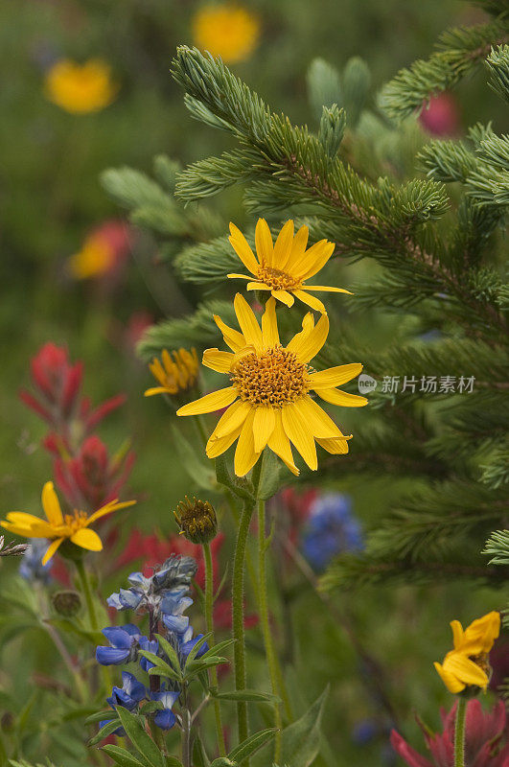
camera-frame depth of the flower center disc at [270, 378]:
15 inches.
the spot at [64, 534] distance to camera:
16 inches.
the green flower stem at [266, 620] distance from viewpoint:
16 inches.
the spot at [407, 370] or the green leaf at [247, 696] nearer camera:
The green leaf at [247, 696].
